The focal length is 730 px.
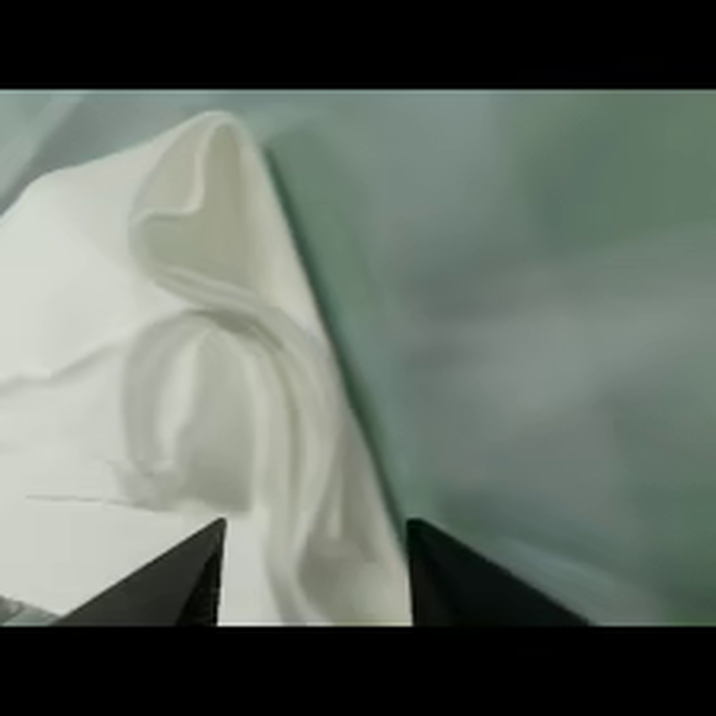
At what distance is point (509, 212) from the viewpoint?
119mm

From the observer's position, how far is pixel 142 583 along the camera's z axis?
14.8 centimetres

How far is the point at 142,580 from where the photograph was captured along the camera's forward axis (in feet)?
0.489

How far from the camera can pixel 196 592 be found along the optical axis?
0.158 meters
